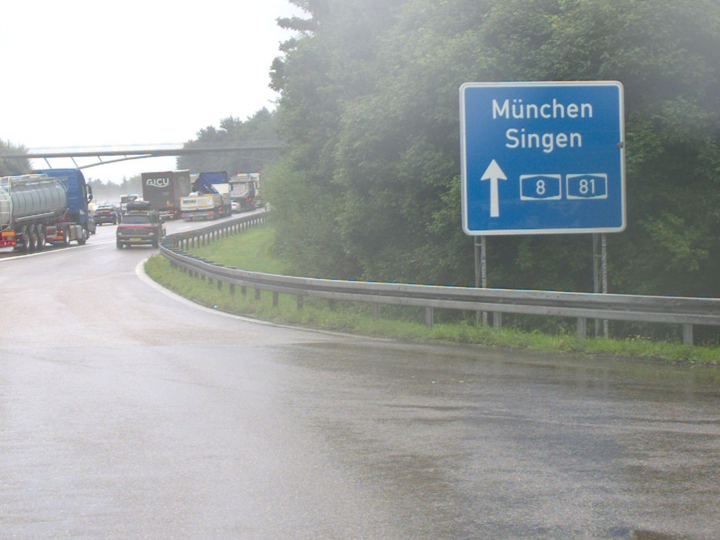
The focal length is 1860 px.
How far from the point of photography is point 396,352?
27.9 metres

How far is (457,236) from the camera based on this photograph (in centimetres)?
3478

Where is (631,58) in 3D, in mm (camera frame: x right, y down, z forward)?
(4573, -3543, 31510)

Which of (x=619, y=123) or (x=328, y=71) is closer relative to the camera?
(x=619, y=123)

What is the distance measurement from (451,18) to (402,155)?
269 centimetres

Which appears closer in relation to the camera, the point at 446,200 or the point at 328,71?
the point at 446,200

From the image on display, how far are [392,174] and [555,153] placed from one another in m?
6.71

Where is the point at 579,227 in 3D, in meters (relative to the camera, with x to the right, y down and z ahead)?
(3.31, -0.65, 28.27)

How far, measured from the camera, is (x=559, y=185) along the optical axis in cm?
2813

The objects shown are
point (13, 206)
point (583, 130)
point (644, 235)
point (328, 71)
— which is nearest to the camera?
point (583, 130)

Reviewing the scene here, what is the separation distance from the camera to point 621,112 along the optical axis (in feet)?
92.8

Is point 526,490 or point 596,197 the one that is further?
point 596,197

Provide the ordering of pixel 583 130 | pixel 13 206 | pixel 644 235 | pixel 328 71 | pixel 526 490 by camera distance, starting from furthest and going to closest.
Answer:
pixel 13 206 > pixel 328 71 > pixel 644 235 > pixel 583 130 > pixel 526 490

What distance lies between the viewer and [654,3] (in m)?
31.7

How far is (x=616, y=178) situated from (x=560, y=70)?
4537mm

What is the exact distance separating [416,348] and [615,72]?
9368 millimetres

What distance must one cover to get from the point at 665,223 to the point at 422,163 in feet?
15.4

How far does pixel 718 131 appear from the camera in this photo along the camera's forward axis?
106 ft

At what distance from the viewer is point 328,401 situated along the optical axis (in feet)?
56.0

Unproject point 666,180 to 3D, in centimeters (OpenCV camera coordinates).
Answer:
(522, -151, 3188)

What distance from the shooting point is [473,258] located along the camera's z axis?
1317 inches

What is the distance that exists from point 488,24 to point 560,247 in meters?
4.32

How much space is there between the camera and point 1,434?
13875mm
